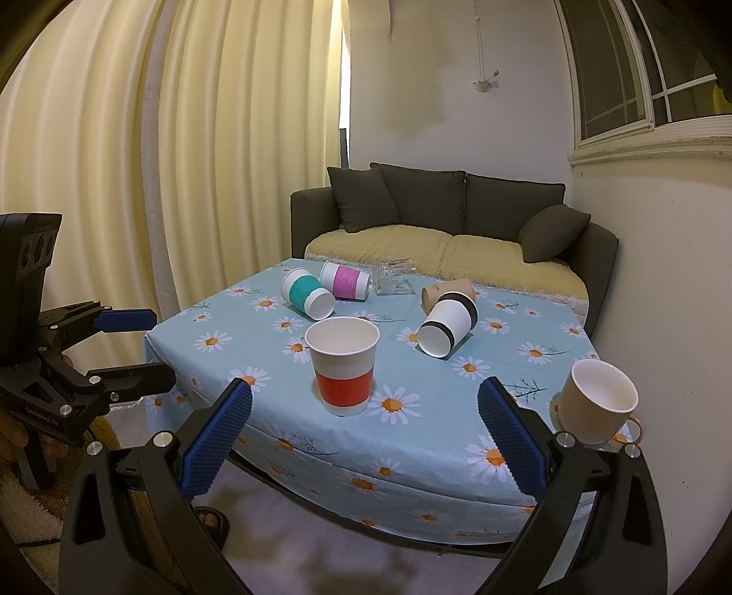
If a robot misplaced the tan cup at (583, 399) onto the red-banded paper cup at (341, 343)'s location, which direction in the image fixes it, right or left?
right
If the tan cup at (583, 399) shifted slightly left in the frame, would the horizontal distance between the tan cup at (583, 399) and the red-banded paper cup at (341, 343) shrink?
yes
